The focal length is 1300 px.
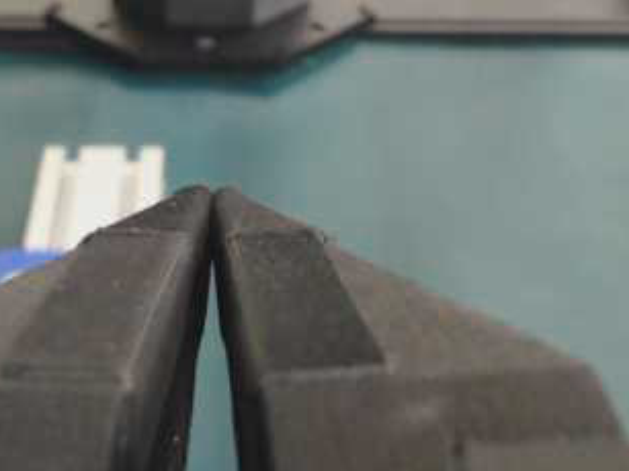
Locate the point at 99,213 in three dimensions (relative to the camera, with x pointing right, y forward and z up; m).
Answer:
(-0.109, 0.660, 0.011)

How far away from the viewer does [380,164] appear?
2.385 feet

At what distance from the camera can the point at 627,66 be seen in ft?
2.73

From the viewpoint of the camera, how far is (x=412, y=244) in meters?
0.67

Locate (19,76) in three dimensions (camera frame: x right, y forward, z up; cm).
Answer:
(-18.1, 78.9, 9.7)

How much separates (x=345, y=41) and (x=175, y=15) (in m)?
0.11

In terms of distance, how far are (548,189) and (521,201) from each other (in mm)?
21

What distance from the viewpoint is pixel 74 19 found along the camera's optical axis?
2.689 ft

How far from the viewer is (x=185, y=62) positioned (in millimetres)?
791

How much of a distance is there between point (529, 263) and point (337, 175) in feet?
0.39

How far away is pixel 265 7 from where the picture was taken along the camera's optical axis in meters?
0.82

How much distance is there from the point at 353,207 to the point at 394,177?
0.124 feet

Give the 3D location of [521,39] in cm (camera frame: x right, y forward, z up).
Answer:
(13.5, 85.4, 12.8)

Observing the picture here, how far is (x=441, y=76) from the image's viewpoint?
813 mm

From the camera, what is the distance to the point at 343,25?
0.84 metres

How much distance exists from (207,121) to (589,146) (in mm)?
219

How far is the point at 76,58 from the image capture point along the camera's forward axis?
2.657 feet

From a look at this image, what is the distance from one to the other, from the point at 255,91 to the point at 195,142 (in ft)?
0.23
